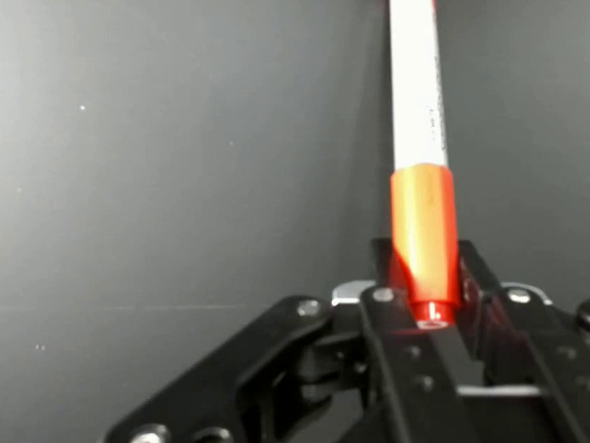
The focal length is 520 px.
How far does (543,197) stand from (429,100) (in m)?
0.069

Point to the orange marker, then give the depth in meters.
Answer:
[418,80], 0.175 meters

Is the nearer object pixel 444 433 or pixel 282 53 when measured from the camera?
pixel 444 433

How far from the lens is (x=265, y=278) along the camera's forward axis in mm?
187

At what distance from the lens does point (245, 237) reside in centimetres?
18.8

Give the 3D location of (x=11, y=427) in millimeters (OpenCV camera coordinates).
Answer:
(-90, 66, 173)

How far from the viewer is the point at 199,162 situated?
18.9 centimetres

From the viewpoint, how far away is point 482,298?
13.2 centimetres

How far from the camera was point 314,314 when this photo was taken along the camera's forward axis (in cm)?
11.8

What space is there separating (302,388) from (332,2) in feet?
0.487

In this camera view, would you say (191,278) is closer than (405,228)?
No

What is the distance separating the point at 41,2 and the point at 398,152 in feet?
0.447

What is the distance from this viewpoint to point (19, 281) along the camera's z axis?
178 millimetres

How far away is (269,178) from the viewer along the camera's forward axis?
7.52 inches

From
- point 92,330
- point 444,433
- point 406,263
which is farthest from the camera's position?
point 92,330

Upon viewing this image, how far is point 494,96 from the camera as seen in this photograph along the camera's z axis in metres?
0.205

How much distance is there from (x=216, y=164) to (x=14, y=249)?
7.2 cm

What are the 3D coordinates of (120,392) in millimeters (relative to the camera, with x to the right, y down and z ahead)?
(-57, 57, 177)
